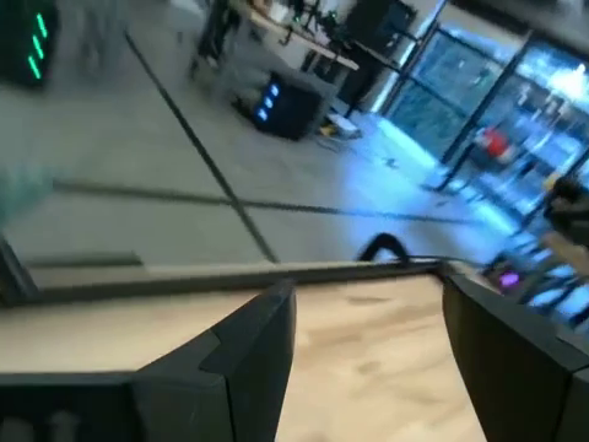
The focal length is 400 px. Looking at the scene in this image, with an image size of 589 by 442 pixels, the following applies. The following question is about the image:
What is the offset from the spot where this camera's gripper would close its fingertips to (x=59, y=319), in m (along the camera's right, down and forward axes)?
(-0.229, 0.068, 0.265)

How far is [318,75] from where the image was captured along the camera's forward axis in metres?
3.944

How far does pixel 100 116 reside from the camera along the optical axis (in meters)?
2.474

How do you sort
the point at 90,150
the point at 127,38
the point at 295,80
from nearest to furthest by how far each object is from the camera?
the point at 90,150 < the point at 295,80 < the point at 127,38

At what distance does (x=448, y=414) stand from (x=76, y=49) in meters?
3.291

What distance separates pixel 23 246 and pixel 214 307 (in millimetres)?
1316

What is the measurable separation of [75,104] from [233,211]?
1.124m

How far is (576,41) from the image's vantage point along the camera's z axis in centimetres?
379.6

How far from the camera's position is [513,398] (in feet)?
0.225

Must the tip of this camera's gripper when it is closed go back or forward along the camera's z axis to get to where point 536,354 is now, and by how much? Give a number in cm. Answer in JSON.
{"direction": "back", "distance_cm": 4.7}

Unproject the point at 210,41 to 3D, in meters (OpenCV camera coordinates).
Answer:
(-0.719, -1.559, 3.531)

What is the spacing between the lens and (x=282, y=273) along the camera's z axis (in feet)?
1.832

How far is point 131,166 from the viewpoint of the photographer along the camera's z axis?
7.191ft

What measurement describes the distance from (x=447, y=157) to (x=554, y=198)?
4.763 metres

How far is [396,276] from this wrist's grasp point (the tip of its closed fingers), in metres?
0.660

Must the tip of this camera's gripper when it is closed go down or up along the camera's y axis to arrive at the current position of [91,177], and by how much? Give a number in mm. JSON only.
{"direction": "up", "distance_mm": 224}

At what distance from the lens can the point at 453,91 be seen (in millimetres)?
4749

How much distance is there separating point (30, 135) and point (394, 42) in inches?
146.05

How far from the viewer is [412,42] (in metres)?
4.473

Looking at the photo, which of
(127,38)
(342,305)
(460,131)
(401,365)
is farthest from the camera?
(460,131)

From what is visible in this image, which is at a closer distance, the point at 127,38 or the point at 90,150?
the point at 90,150

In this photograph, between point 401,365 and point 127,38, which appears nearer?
point 401,365

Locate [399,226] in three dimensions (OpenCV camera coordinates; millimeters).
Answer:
(901, 48, 3336)

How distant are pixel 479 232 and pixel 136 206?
371.7cm

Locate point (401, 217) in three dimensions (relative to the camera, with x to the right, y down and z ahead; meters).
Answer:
(0.979, -0.027, 3.542)

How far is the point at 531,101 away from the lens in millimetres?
4149

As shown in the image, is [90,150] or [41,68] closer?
[90,150]
